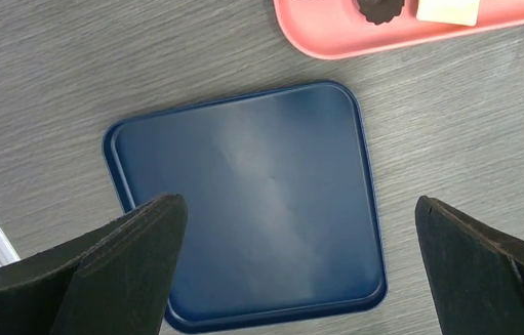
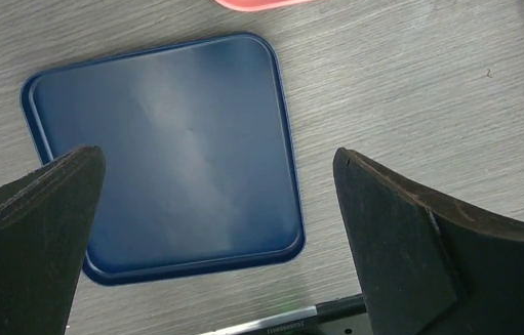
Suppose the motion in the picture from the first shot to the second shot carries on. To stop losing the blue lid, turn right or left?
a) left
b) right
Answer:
a
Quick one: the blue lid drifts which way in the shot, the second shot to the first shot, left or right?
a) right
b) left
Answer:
a
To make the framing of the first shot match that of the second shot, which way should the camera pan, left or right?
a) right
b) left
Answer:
a
